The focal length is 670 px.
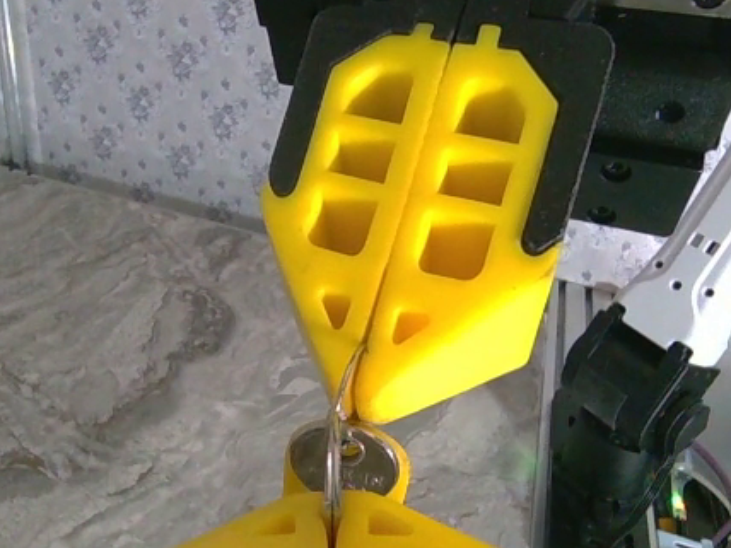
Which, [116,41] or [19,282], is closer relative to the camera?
[19,282]

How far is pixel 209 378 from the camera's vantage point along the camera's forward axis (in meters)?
0.563

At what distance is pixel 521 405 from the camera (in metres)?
0.596

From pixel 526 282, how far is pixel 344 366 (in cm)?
3.1

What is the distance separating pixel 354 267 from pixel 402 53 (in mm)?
38

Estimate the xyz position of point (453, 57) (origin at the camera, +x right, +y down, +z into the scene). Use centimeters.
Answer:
(1.5, -3.6, 11.4)

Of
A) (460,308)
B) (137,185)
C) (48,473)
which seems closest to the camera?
(460,308)

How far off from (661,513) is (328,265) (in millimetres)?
506

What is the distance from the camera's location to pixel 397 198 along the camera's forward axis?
11.0cm

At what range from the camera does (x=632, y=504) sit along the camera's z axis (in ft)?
1.594

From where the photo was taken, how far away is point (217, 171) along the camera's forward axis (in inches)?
33.79

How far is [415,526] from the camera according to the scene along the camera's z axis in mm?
79

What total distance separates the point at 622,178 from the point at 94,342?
0.524m

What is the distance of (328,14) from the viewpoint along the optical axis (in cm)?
12.2

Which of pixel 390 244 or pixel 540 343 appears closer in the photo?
pixel 390 244

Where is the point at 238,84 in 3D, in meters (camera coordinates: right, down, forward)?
(-0.152, -0.226, 0.794)

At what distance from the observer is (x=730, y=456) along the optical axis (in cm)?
58.1

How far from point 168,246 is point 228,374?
0.743 feet

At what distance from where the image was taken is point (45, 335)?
0.575m

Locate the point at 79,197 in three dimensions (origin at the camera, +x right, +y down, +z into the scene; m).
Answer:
(-0.351, -0.095, 0.801)

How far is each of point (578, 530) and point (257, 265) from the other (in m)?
0.414

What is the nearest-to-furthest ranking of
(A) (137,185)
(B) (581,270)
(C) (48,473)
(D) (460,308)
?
1. (D) (460,308)
2. (C) (48,473)
3. (B) (581,270)
4. (A) (137,185)
